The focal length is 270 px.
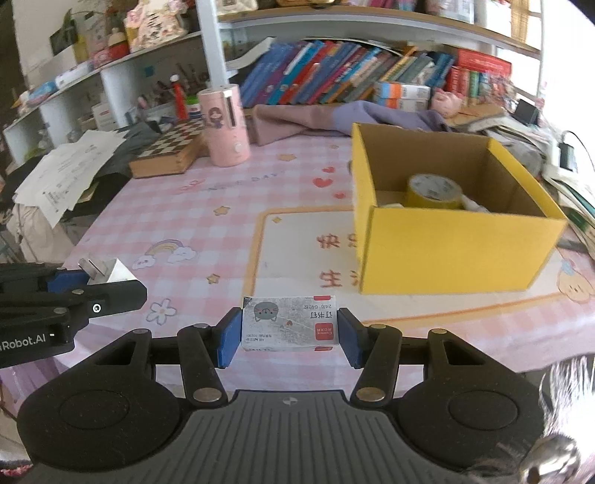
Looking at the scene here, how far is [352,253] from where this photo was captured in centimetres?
34.9

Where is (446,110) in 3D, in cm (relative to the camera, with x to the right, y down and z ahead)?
(42.2, -36.3, 58.3)

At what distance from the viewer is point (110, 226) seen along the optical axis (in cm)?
45.6

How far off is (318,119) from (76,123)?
43.58 inches

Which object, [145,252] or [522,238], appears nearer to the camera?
[522,238]

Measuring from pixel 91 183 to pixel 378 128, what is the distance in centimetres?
67.6

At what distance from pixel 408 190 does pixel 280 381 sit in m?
0.312

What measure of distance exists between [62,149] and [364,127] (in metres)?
0.931

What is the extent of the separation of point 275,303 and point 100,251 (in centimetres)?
41.4

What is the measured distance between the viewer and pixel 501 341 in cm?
23.2

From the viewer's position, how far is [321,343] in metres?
0.129

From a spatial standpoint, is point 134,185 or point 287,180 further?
point 134,185

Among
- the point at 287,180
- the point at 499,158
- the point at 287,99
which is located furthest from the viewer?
the point at 287,99

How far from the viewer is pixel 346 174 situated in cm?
49.3

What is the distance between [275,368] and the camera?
0.253m

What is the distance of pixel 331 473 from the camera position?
36 millimetres

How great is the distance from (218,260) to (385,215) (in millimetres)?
229

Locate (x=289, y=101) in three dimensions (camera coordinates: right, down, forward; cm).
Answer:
(0.6, -41.9, 72.1)

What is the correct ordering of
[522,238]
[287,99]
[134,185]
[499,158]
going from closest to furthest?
[522,238] < [499,158] < [134,185] < [287,99]

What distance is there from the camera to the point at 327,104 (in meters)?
0.724

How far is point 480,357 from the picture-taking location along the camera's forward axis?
6.4 cm

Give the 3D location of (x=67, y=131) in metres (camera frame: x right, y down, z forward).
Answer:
(-0.974, -0.516, 0.858)
